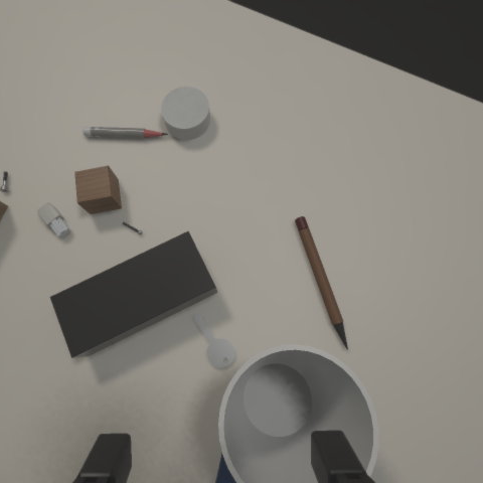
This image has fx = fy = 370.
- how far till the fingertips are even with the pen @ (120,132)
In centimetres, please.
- Looks like 26.7 cm.
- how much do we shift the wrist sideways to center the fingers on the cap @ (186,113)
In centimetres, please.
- 3.1 cm left, approximately.
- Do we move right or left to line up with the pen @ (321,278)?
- For the pen @ (321,278), it's right.
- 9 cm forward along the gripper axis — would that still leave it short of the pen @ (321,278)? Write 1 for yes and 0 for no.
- 1
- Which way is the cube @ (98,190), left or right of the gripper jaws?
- The answer is left.
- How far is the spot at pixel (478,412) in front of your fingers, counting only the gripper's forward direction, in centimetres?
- Approximately 17.6 cm.
